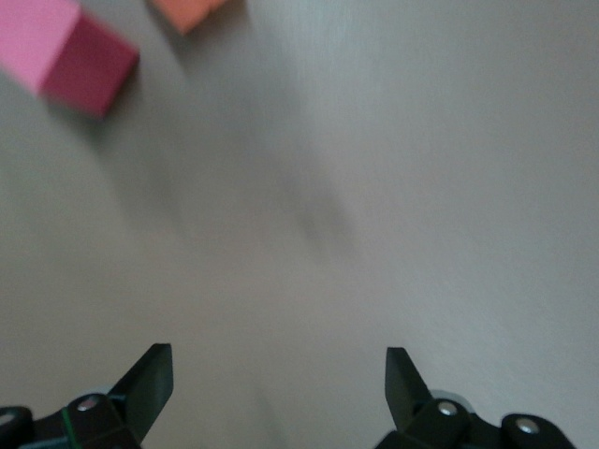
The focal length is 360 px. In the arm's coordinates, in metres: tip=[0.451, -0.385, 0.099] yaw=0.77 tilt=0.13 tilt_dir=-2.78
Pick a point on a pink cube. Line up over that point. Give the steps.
Pink cube: at (65, 56)
Spot straight below the gripper: (305, 306)
Offset right in the picture: about -0.145 m
Offset up in the picture: about 0.172 m
Picture right, in the arm's axes = (cos(yaw), sin(yaw)) = (cos(0.77), sin(0.77)) = (0.718, 0.696)
Picture up, in the arm's axes = (-sin(yaw), cos(yaw)) = (-0.696, 0.718)
Move = offset right * picture right + offset up * picture up = -0.145 * (0.718, 0.696) + 0.172 * (-0.696, 0.718) = (-0.224, 0.023) m
New position = tip + move = (0.451, -0.385) + (-0.224, 0.023) = (0.227, -0.362) m
Distance to move = sqrt((-0.224)^2 + 0.023^2) = 0.225 m
Lined up before moving (within 0.02 m)? 0.225 >= 0.02, so no
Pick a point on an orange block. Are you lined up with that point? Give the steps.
Orange block: at (192, 16)
Spot straight below the gripper: (305, 306)
Offset right in the picture: about -0.079 m
Offset up in the picture: about 0.214 m
Picture right, in the arm's axes = (cos(yaw), sin(yaw)) = (cos(0.77), sin(0.77)) = (0.718, 0.696)
Picture up, in the arm's axes = (-sin(yaw), cos(yaw)) = (-0.696, 0.718)
Move = offset right * picture right + offset up * picture up = -0.079 * (0.718, 0.696) + 0.214 * (-0.696, 0.718) = (-0.206, 0.099) m
New position = tip + move = (0.451, -0.385) + (-0.206, 0.099) = (0.245, -0.286) m
Distance to move = sqrt((-0.206)^2 + 0.099^2) = 0.229 m
Lined up (within 0.02 m)? 0.229 >= 0.02, so no
